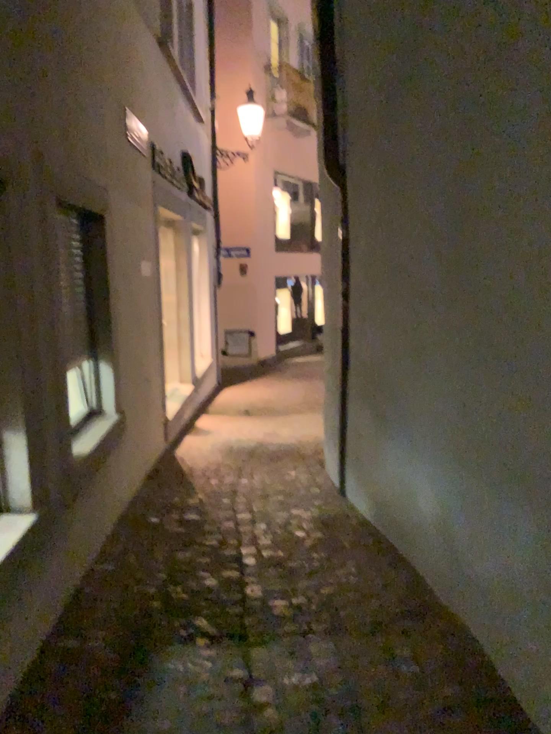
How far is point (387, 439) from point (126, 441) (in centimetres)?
157

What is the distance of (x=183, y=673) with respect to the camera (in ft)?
7.21

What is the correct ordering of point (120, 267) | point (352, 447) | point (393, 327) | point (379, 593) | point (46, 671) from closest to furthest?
point (46, 671) < point (379, 593) < point (393, 327) < point (120, 267) < point (352, 447)

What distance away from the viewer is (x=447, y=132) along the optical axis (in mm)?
2354

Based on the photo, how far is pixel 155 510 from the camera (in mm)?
3949

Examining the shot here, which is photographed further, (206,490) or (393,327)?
(206,490)

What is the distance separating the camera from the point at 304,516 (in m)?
3.88

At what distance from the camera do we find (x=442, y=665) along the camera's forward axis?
220cm

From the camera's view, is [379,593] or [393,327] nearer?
[379,593]

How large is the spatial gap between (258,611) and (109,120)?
273 cm

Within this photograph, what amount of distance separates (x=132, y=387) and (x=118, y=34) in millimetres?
2202

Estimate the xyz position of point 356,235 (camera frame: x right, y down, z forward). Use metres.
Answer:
(0.48, -0.73, 3.59)

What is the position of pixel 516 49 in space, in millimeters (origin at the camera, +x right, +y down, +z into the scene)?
(733, -940, 1855)

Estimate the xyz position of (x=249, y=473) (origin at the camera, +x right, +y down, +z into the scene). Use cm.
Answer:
(-20, 92, 496)

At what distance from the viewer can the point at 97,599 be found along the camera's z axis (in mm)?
2725

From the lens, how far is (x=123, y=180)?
12.4 feet

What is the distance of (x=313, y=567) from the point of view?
122 inches

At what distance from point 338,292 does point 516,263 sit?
2.26m

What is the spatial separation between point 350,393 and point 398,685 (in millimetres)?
2105

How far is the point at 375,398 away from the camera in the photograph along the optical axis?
3.49 metres

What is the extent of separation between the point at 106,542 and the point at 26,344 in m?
1.57

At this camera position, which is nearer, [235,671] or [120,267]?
[235,671]

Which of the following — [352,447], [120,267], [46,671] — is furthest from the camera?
[352,447]
